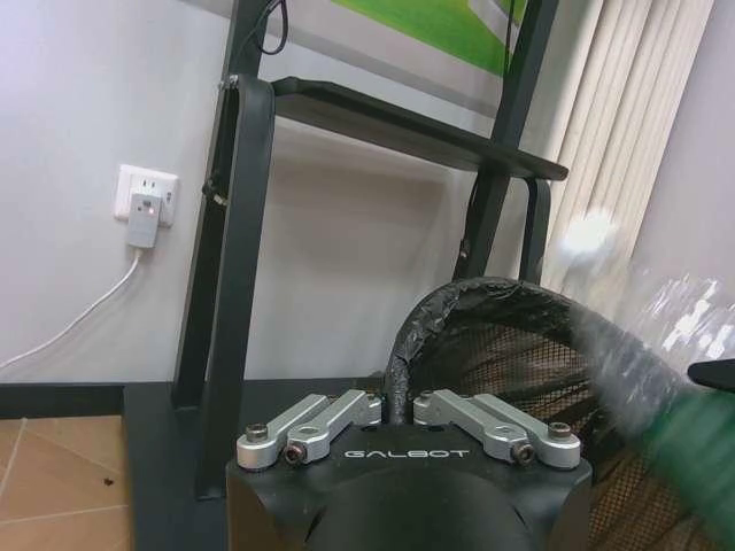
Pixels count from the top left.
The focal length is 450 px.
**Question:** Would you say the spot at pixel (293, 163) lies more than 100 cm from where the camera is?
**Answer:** No.

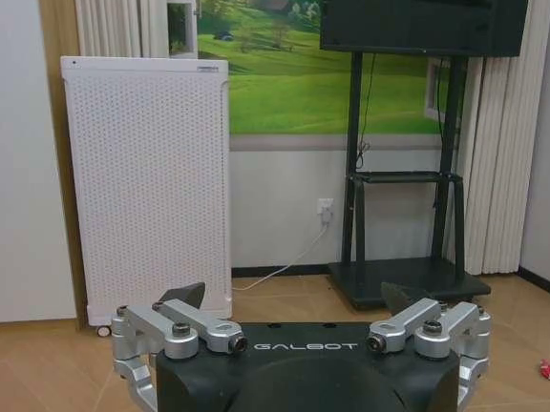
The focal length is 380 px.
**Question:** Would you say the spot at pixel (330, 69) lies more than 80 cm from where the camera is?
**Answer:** Yes.

